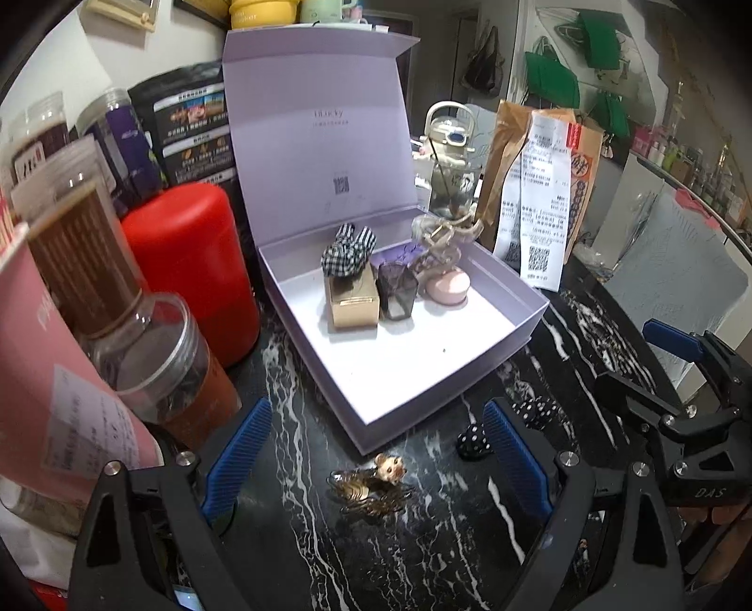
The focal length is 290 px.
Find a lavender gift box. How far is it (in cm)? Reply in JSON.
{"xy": [314, 98], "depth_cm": 24.6}
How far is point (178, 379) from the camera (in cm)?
13.2
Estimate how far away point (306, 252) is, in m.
0.32
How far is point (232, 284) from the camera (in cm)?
20.7
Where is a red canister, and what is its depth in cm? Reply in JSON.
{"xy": [181, 236], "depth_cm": 15.0}
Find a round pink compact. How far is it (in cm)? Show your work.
Location: (447, 289)
Edge pixels: (443, 274), (456, 304)
Apparent size = √((456 - 443)² + (304 - 274)²) = 33 px
True size ≈ 3.7 cm
Distance from the camera = focal length · true size / apparent size = 290 · 3.7 / 33 = 32.5 cm
